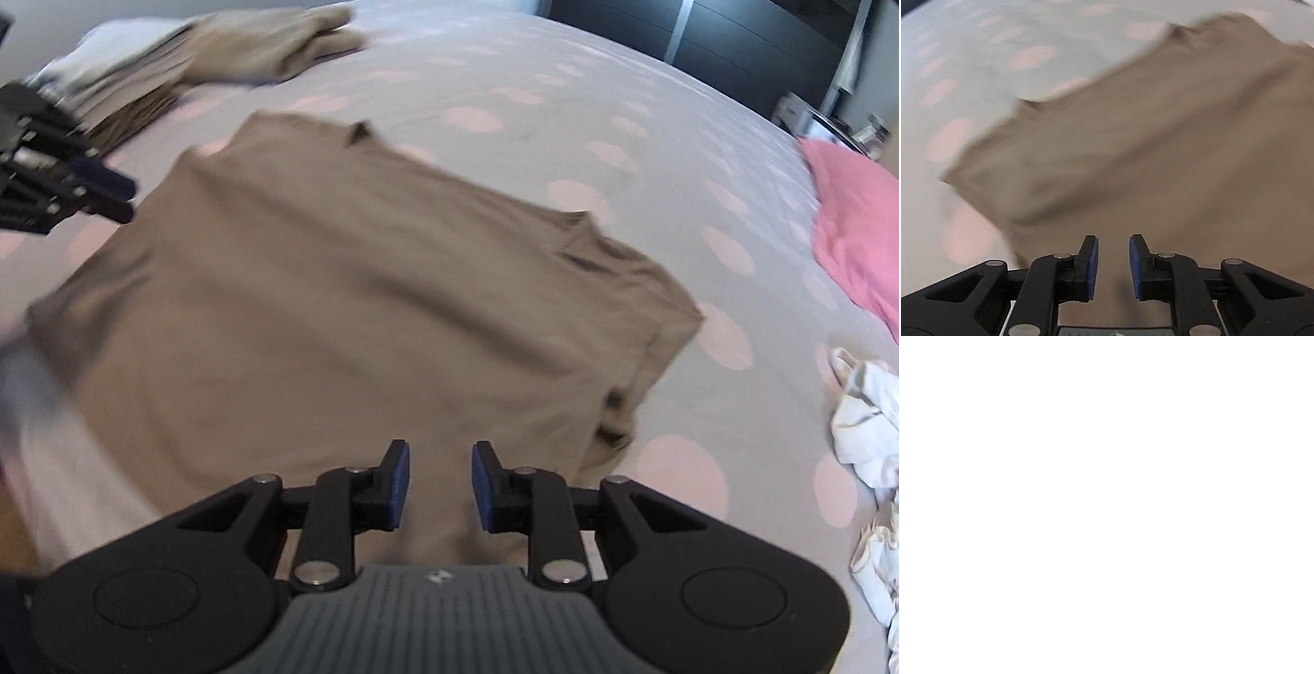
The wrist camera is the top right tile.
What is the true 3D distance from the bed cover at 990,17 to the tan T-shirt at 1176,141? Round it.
About 62 cm.
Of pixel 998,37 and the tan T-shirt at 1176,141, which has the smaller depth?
The nearer one is the tan T-shirt at 1176,141.
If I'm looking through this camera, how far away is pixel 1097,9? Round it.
Around 53 cm.
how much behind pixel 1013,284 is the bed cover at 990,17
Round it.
57 cm farther.
